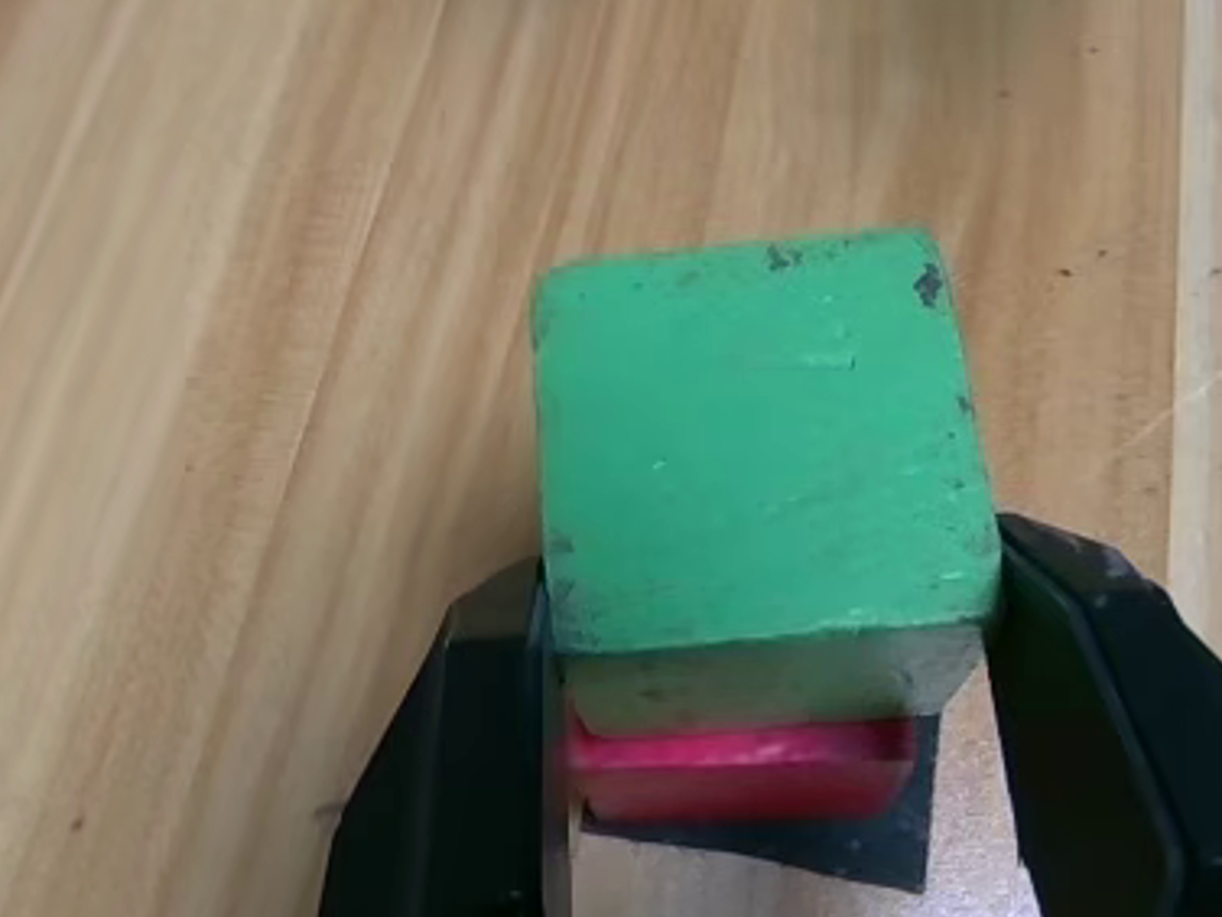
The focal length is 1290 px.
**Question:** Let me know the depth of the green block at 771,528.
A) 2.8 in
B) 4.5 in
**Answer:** B)

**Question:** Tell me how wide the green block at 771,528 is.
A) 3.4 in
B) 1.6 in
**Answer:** B)

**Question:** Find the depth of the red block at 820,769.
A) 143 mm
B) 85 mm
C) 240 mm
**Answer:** A)

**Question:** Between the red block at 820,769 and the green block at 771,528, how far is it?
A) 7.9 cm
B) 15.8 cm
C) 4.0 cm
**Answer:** C)

